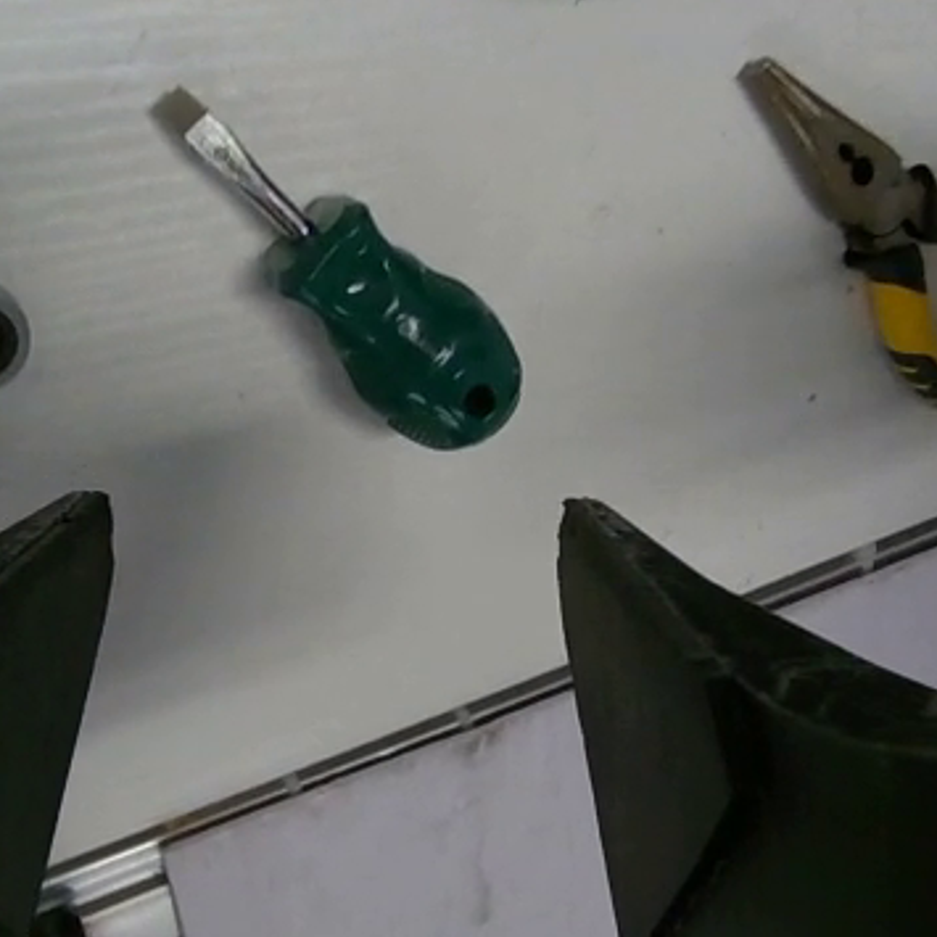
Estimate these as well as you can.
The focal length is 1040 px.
Q: If the pliers at (890, 209) slid sideways at a constant speed, which way, right or left, would get it out of the photo later?
A: Left.
Q: Sweeping sideways from the photo's centre, which direction gets you to the edge without ever passing the pliers at (890, 209), right or left?
A: Left.
